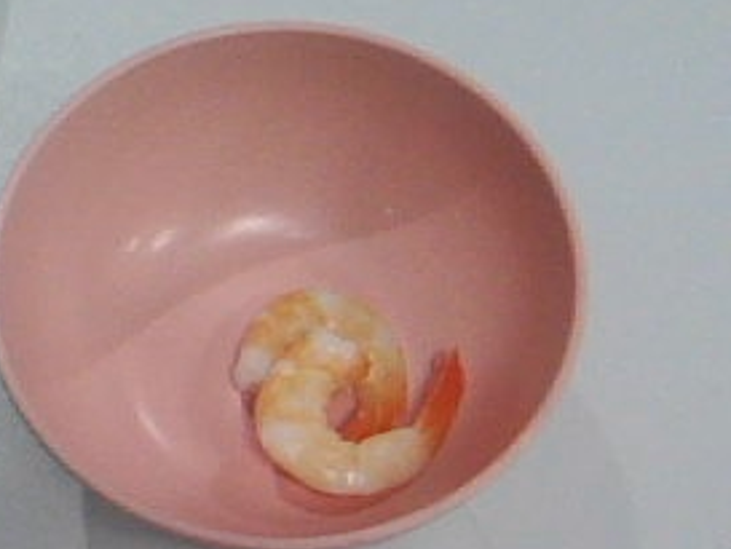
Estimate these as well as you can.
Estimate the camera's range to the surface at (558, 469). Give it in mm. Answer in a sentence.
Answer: The surface at (558, 469) appears at a camera distance of 347 mm.
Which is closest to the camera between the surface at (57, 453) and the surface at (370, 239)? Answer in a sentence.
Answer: Of the surface at (57, 453) and the surface at (370, 239), the shallower in depth is the surface at (57, 453).
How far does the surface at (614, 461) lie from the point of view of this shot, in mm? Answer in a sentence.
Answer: From the lens, the surface at (614, 461) is about 349 mm away.
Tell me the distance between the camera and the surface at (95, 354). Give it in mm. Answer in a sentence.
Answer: The z-distance from the camera to the surface at (95, 354) is 330 mm.
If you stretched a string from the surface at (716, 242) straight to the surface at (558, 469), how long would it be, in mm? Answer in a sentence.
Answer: The Euclidean distance from the surface at (716, 242) to the surface at (558, 469) measures 83 mm.
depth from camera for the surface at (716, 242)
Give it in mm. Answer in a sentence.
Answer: The distance from the camera to the surface at (716, 242) is 383 mm.
